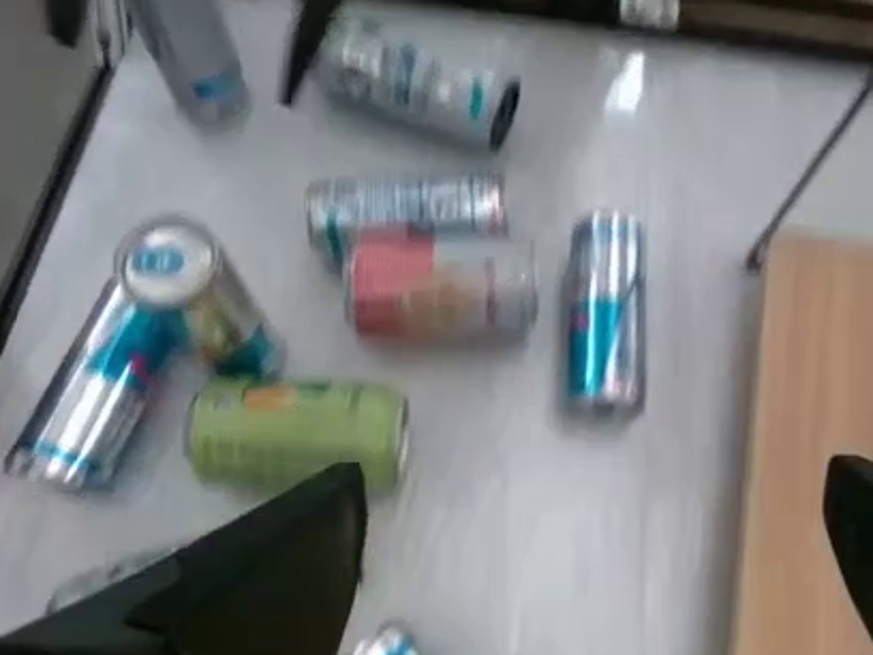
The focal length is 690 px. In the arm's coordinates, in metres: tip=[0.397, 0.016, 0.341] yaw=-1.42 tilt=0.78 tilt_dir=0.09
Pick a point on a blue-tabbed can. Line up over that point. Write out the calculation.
Blue-tabbed can: pixel (82, 424)
Going straight down, the gripper lands at: (513, 642)
Offset right in the image ~ -0.256 m
Offset up in the image ~ 0.115 m
Image right, in the arm's axes = (cos(yaw), sin(yaw)) = (cos(-1.42), sin(-1.42)) = (0.150, -0.989)
Image up, in the arm's axes = (-sin(yaw), cos(yaw)) = (0.989, 0.150)
Move = offset right * image right + offset up * image up = -0.256 * (0.150, -0.989) + 0.115 * (0.989, 0.150) = (0.075, 0.270) m
Goal = tip + move = (0.397, 0.016) + (0.075, 0.270) = (0.472, 0.286) m
Length of the move = sqrt(0.075**2 + 0.270**2) = 0.280 m
Lined up before moving (within 0.02 m)? 0.280 >= 0.02, so no
